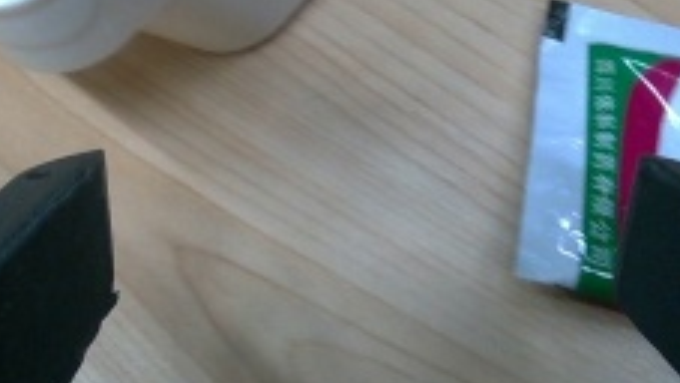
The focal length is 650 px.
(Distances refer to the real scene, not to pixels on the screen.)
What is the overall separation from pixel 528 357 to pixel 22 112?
4.84 inches

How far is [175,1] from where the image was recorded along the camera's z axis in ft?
0.381

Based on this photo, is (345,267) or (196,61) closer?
(345,267)

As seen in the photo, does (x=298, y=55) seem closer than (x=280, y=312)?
No

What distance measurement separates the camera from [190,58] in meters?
0.155

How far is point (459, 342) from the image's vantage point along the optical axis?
12.3cm

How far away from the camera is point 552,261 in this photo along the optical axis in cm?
12.1

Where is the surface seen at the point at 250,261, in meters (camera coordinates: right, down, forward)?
(-0.018, 0.014, 0.131)

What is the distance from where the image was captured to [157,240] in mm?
133

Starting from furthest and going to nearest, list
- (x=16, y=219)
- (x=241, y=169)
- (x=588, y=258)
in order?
(x=241, y=169), (x=588, y=258), (x=16, y=219)

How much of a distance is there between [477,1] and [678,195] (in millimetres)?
88

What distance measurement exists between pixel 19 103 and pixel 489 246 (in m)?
0.112

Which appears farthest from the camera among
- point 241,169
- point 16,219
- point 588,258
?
point 241,169

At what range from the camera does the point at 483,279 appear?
12.8 centimetres

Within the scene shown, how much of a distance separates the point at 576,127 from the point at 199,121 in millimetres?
81

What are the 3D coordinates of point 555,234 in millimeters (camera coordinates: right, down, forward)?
(39, 8, 123)

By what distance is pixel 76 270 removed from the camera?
0.263 feet

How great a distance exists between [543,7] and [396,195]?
62mm

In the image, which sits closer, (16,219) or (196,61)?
(16,219)

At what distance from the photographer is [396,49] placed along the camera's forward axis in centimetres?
15.3

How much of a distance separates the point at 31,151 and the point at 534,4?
0.124 metres

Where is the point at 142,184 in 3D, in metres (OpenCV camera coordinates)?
(-0.043, -0.002, 0.140)

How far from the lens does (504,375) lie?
0.120 m
